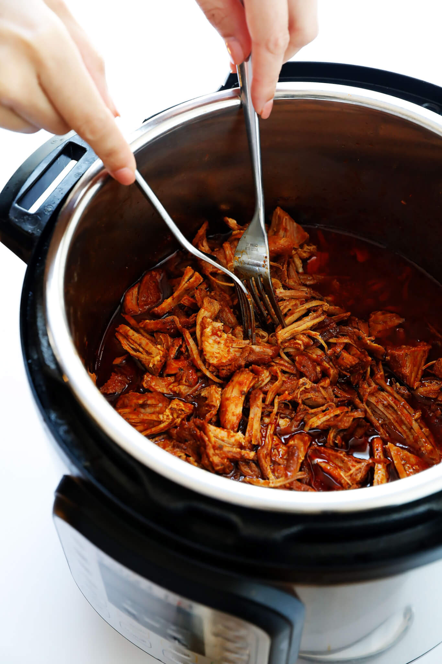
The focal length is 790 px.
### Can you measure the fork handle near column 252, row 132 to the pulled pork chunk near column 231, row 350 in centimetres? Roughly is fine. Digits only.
12

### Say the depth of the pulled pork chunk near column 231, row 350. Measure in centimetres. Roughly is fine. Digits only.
43

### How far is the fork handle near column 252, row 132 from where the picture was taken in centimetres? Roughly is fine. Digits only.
43

